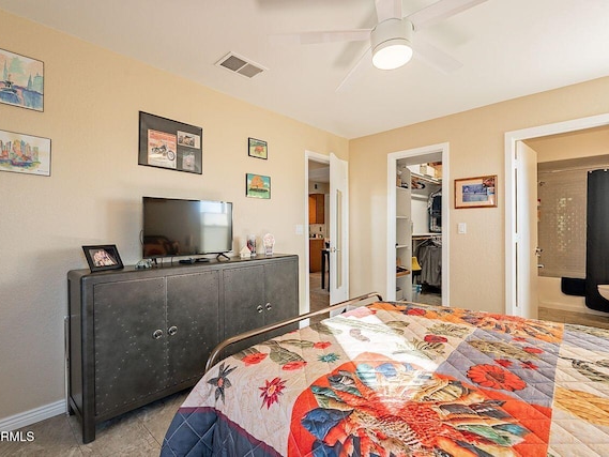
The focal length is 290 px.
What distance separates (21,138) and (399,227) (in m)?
4.27

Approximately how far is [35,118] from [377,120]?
325 centimetres

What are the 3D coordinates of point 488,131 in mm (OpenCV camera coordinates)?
(2009, -1064, 3248)

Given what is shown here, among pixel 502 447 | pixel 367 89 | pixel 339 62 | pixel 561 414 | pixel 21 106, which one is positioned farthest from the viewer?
pixel 367 89

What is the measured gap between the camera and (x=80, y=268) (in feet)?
6.63

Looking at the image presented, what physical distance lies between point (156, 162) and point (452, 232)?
3194mm

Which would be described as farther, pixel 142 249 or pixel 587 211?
pixel 587 211

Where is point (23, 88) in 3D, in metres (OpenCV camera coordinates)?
(-1.78, -0.89, 1.84)

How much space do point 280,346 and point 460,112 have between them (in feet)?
11.1

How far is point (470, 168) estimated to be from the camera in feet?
11.1

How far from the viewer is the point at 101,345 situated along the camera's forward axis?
67.0 inches

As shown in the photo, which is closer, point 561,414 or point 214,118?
point 561,414

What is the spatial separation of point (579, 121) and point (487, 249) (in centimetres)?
142

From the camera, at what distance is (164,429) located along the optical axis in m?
1.81

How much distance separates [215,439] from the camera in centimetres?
105

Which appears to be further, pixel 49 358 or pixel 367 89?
pixel 367 89

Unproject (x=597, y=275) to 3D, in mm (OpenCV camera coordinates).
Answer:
(3897, 626, 3973)

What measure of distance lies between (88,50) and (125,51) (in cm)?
24

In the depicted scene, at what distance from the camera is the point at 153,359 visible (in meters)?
1.91

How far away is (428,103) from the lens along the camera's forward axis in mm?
3167

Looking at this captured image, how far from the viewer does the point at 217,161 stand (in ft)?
9.42

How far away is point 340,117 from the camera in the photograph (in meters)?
3.57

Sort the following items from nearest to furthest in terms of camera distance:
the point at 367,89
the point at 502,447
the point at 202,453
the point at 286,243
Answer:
1. the point at 502,447
2. the point at 202,453
3. the point at 367,89
4. the point at 286,243
